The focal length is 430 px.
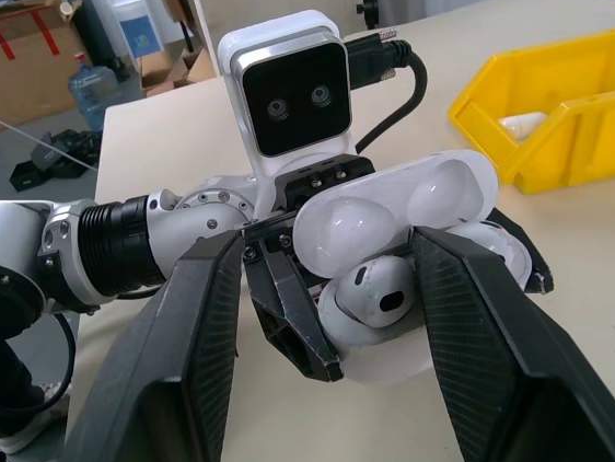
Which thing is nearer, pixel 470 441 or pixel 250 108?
pixel 470 441

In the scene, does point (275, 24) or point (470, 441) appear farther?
point (275, 24)

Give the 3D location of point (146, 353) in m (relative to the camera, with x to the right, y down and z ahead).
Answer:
(-0.023, 0.017, 0.061)

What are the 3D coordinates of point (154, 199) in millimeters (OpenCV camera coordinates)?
(-92, -19, 257)

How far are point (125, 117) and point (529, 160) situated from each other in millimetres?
567

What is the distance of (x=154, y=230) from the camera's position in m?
0.25

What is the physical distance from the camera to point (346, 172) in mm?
179

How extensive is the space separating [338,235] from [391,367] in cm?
3.3

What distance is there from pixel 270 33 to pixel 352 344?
0.12 meters

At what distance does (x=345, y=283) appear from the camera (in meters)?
0.10

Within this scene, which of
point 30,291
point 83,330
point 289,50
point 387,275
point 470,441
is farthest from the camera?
point 83,330

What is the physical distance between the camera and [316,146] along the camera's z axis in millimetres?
187

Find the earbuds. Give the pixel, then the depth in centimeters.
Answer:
[370, 293], 9.6 centimeters

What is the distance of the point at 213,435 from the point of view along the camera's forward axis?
0.224ft

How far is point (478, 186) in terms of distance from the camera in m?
0.11

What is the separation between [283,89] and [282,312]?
0.09 meters

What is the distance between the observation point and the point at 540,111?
424 mm

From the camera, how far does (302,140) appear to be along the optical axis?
181 millimetres
